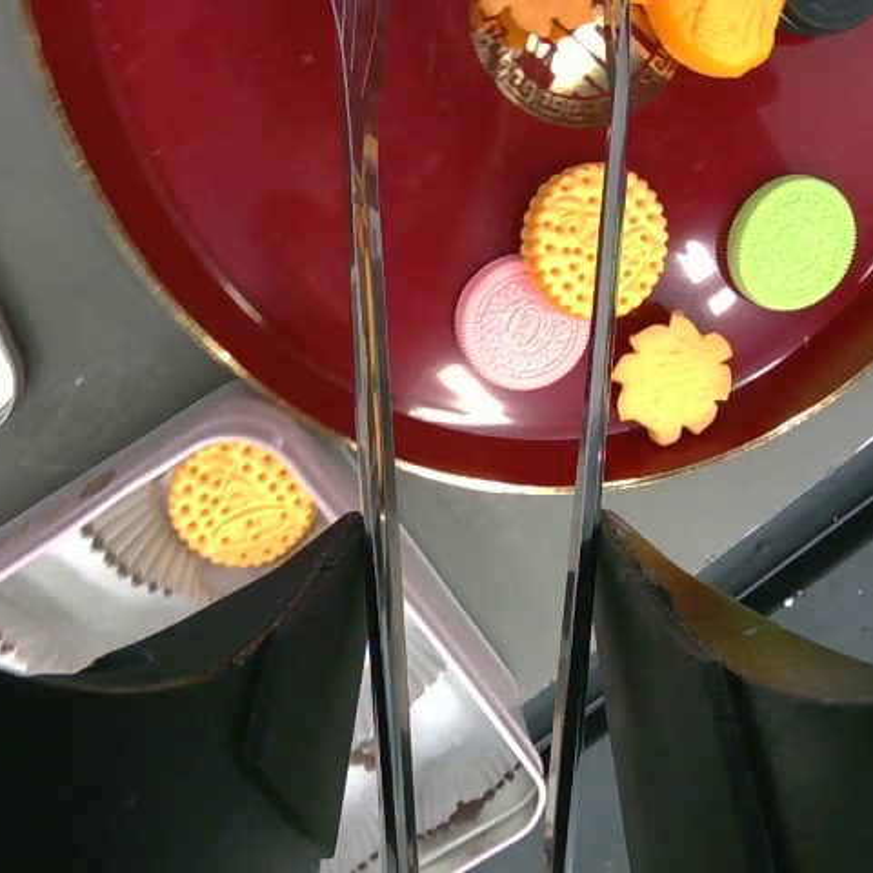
The horizontal direction the plate near (200, 108) must move in the image to reach the pink cookie near (521, 344) is right.
The orange flower cookie near (673, 377) is placed, relative to the plate near (200, 108), to the right in this shot.
Compared with the orange round cookie near (240, 508), the pink cookie near (521, 344) sits to the right in the photo.
Vertical direction of the orange round cookie near (240, 508) from the pink cookie near (521, 344) in the frame: down
